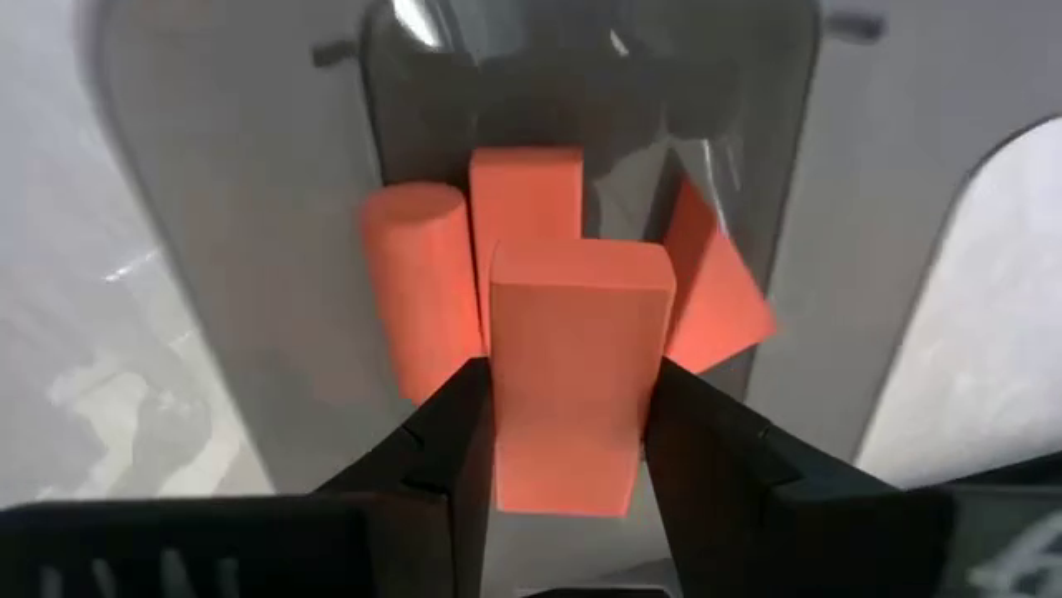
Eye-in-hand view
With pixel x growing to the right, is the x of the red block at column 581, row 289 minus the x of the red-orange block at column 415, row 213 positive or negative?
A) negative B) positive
B

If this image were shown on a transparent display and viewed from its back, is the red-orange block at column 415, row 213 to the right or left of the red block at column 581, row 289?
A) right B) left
A

